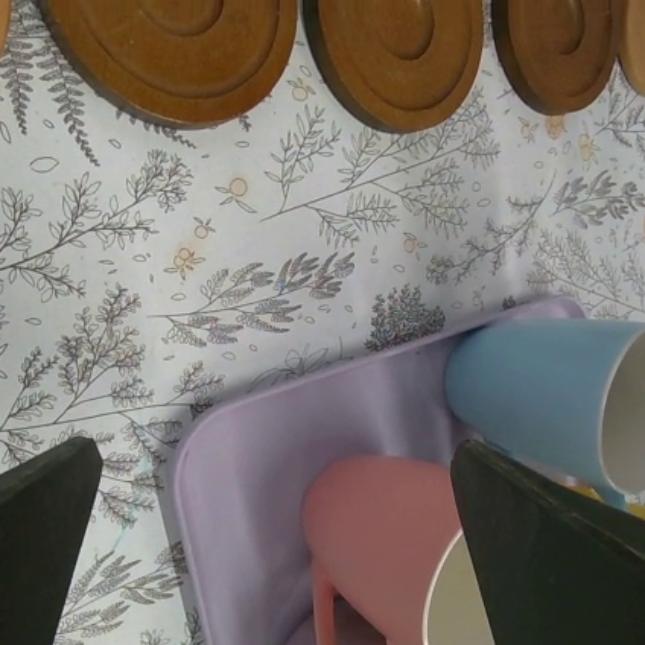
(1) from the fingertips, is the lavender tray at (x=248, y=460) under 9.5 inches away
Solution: Yes.
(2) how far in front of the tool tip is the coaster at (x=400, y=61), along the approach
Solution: 8.9 inches.
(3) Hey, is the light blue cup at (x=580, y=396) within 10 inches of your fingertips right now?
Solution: Yes.
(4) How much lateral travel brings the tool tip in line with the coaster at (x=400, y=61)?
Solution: Right: 2.4 inches.
